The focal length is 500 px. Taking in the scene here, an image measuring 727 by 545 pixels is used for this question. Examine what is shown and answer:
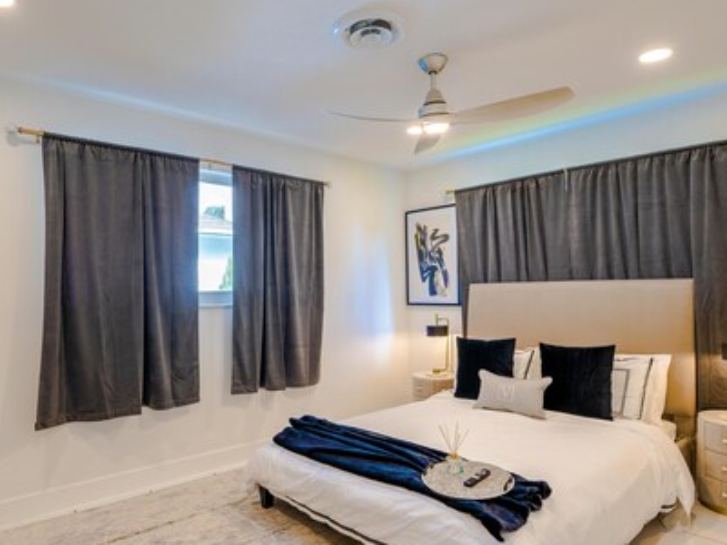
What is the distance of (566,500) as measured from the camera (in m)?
2.11

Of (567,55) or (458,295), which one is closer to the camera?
(567,55)

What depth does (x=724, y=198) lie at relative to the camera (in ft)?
11.2

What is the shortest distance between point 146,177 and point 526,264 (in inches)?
122

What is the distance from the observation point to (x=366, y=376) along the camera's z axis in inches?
199

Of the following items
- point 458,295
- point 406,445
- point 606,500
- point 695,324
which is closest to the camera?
point 606,500

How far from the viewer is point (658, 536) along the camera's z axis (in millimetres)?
2759

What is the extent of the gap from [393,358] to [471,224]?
165 centimetres

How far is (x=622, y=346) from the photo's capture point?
3668mm

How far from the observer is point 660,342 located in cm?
352

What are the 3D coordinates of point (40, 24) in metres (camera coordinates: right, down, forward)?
(-1.56, -1.19, 2.45)

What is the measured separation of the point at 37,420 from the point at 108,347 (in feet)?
1.93

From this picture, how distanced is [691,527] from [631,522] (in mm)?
806

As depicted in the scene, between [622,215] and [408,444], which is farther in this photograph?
[622,215]

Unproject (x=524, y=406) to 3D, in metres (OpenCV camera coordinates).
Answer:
(1.04, 0.88, 3.27)

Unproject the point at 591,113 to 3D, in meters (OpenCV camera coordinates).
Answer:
(1.69, -1.17, 3.91)

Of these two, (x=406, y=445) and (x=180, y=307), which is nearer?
(x=406, y=445)

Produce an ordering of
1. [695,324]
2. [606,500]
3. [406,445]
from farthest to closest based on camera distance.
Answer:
[695,324]
[406,445]
[606,500]

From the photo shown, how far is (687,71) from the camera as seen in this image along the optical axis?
10.5 feet

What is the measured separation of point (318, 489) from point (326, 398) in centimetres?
212

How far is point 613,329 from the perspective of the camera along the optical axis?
3.73m

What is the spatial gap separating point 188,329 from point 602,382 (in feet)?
9.43

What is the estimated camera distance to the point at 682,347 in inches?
136
